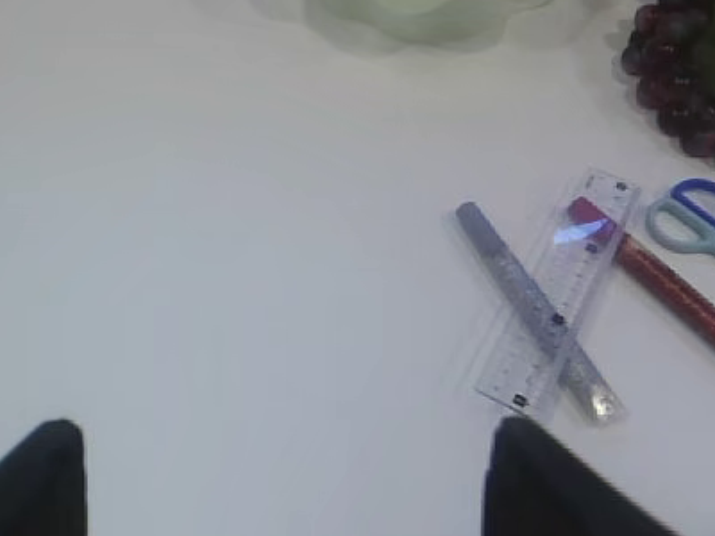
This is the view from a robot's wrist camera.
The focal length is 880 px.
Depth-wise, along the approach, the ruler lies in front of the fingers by 10.5in.
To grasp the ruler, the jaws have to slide right.
